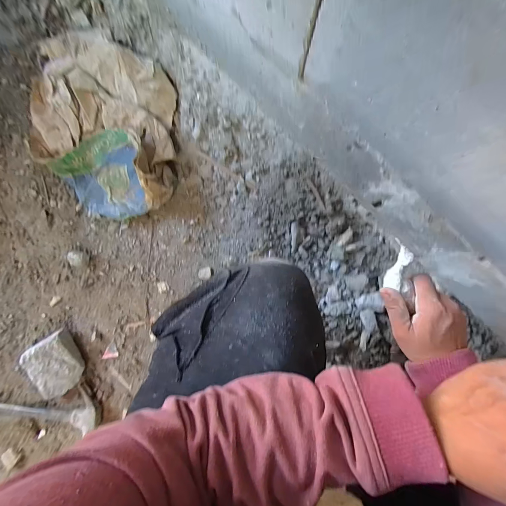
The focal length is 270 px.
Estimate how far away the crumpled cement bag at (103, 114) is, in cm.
51.5
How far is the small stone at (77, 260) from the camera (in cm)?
56.0
